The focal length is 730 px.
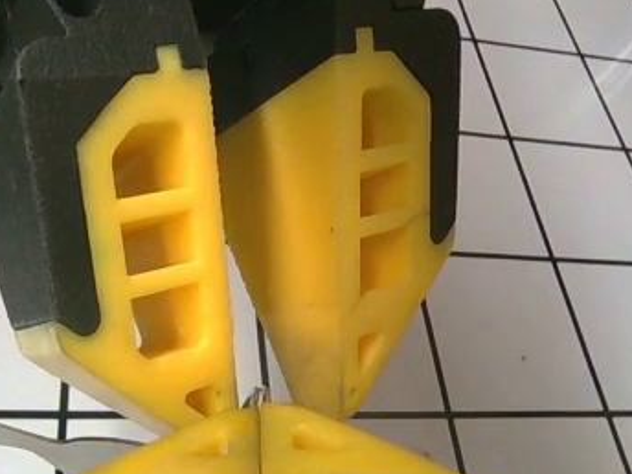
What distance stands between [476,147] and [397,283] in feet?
1.352

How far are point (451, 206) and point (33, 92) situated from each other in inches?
2.90

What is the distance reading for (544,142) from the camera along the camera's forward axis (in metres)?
0.547

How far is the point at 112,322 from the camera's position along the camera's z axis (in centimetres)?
9.6

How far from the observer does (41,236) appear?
0.290 ft

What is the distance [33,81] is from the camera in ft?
0.277

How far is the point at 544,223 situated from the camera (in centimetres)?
50.2

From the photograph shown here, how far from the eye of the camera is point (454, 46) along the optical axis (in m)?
0.124

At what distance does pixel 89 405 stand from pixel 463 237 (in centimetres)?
25.2

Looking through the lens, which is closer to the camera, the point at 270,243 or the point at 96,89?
the point at 96,89

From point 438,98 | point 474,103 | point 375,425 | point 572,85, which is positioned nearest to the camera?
point 438,98

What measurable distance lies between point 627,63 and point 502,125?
172 millimetres

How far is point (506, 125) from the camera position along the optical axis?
1.778 feet

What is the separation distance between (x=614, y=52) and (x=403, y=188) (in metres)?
0.586

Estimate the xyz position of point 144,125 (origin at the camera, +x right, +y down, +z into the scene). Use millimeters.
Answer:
(-23, -15, 95)

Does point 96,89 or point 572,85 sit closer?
point 96,89

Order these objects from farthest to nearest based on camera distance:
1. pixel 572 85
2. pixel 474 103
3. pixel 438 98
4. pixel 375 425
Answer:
pixel 572 85
pixel 474 103
pixel 375 425
pixel 438 98

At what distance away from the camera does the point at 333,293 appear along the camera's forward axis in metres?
0.119

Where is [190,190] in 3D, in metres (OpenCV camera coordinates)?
(-0.017, -0.006, 0.099)

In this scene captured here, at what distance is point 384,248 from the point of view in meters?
0.127

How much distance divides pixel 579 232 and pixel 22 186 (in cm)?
46.8

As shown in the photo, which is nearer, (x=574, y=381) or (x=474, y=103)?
(x=574, y=381)

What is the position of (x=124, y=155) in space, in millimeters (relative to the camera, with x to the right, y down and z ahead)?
(-27, -12, 101)
